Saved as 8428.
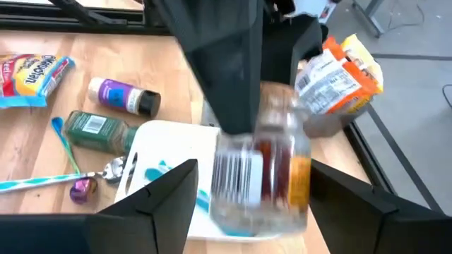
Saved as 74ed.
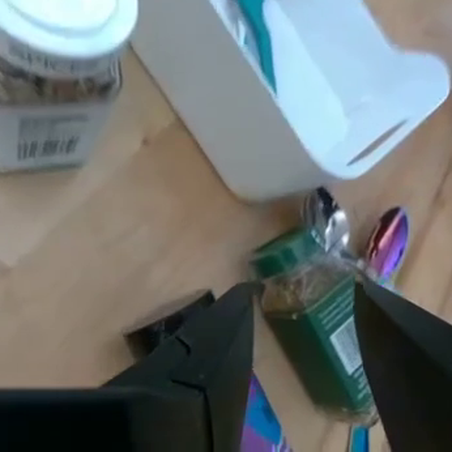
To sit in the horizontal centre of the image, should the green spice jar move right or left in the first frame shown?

Right.

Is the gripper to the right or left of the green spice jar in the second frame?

Left.

